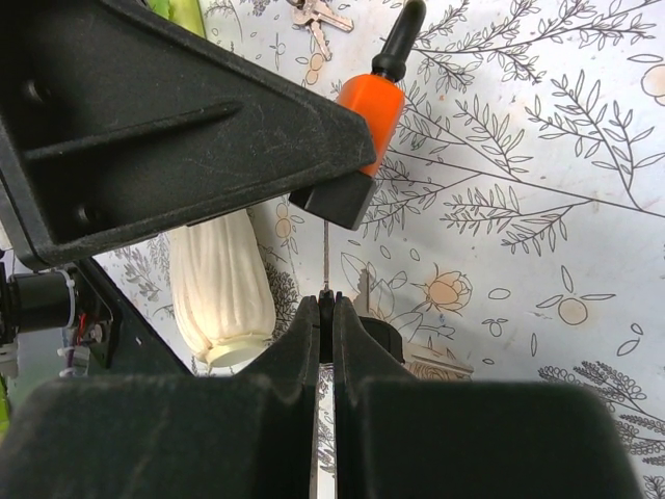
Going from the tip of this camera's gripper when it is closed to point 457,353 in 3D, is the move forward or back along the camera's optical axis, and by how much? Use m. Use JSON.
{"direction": "forward", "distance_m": 0.020}

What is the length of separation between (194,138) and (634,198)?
0.13 m

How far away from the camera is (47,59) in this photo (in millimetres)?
97

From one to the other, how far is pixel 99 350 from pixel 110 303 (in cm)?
5.8

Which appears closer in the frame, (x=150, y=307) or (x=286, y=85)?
(x=286, y=85)

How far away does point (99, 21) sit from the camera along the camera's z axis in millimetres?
96

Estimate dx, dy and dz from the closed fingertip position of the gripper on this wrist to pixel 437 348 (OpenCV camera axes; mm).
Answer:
(46, 21, 26)

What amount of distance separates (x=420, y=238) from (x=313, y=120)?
0.09 metres

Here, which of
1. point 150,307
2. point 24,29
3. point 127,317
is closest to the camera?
point 24,29

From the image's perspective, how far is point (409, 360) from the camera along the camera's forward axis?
18.4 cm

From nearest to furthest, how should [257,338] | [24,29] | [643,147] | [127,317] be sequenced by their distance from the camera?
[24,29] < [643,147] < [257,338] < [127,317]

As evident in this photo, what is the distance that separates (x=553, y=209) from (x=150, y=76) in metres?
0.13

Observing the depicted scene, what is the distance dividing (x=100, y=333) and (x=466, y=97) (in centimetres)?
40.8

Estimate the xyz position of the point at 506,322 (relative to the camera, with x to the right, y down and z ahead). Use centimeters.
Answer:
(6.6, 2.6, 15.6)

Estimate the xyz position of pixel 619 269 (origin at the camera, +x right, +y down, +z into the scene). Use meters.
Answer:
(0.093, 0.005, 0.132)

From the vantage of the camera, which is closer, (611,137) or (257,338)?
(611,137)

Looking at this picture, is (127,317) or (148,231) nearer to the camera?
(148,231)

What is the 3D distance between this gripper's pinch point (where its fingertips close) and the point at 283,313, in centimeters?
9.4

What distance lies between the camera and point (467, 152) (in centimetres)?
16.3

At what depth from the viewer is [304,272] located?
22.6 cm

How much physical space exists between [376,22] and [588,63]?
0.10 m

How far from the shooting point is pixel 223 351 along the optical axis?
20.7 centimetres

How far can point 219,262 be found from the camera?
0.21 m

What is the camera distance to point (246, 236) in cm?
22.6

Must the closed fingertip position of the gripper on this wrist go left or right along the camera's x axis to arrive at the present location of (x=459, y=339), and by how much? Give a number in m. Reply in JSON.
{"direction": "right", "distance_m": 0.054}

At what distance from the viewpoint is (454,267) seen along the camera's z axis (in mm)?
169

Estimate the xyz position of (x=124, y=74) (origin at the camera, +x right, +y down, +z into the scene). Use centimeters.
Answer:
(-5.1, -4.4, 9.8)
